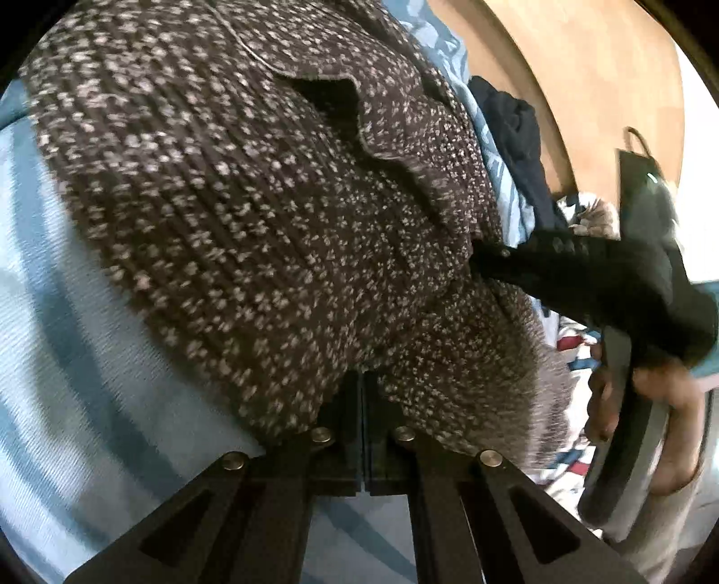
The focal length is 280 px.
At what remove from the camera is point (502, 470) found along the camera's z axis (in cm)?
5.9

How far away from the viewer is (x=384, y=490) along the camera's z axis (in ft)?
0.21

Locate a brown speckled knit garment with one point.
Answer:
(252, 216)

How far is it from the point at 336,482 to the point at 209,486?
0.111 ft

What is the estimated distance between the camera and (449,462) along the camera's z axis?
0.07 metres

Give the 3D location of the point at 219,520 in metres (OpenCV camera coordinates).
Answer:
(-0.031, 0.049, 0.041)

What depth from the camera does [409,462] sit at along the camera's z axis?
7.0 centimetres

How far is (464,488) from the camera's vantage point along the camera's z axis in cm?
6.1

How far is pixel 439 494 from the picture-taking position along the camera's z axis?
5.3cm

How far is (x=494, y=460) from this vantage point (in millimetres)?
63

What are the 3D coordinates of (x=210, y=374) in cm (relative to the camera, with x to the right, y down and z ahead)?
(-4.5, 2.2, 7.3)

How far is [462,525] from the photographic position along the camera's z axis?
4.3 cm

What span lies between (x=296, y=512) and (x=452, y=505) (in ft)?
0.12
